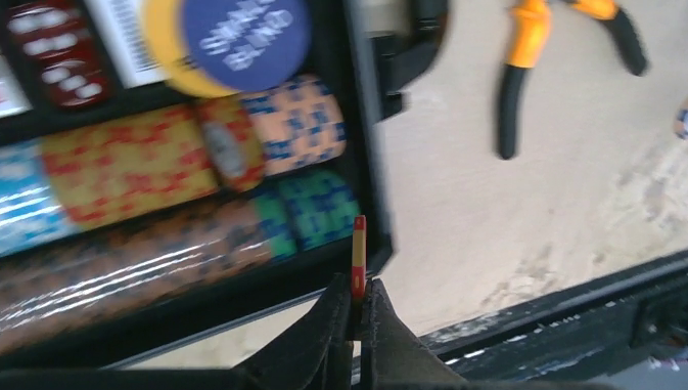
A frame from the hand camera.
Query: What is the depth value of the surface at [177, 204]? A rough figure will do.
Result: approximately 0.20 m
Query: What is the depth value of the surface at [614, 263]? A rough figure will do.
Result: approximately 0.39 m
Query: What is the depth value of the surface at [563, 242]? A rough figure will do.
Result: approximately 0.35 m
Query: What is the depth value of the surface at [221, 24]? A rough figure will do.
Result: approximately 0.17 m
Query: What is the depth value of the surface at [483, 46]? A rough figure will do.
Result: approximately 0.24 m
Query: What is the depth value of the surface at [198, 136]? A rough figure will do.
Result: approximately 0.18 m
